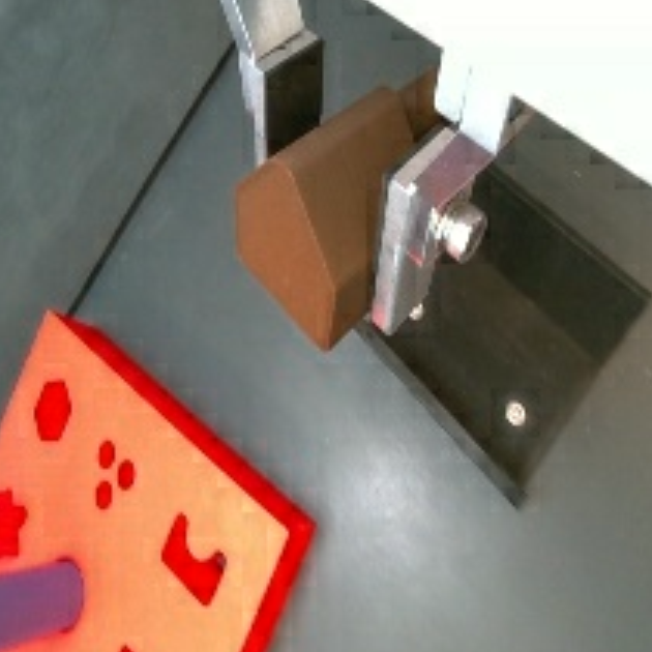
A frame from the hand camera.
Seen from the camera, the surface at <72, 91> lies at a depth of 369 mm.
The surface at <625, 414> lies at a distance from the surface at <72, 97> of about 412 mm.
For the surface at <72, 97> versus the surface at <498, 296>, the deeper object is the surface at <72, 97>.
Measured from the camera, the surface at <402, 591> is 296 mm away.
